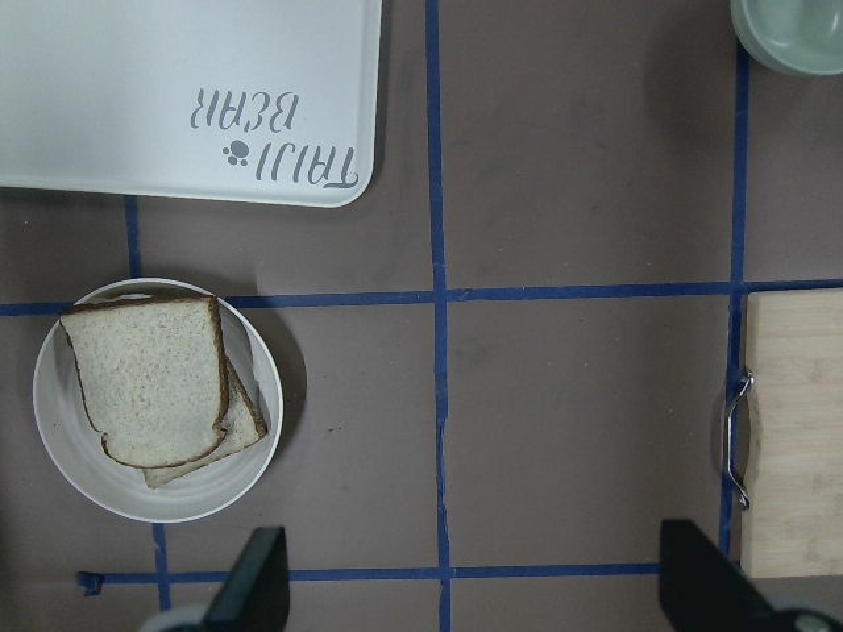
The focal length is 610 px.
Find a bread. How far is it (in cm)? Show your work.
Location: (150, 354)
Edge pixels: (136, 299), (159, 466)
Apparent span = √((159 - 136)² + (466 - 299)²) = 169 px
Real span ≈ 13.6 cm
Depth = focal length · real span / apparent span = 610 · 13.6 / 169 = 49.1 cm
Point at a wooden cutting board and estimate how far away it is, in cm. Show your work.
Location: (794, 328)
Edge pixels: (792, 291), (792, 576)
Apparent span = 576 - 291 = 285 px
Real span ≈ 23.7 cm
Depth = focal length · real span / apparent span = 610 · 23.7 / 285 = 50.7 cm
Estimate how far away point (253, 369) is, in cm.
50.4
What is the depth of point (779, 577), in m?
0.518
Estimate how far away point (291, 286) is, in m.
0.495
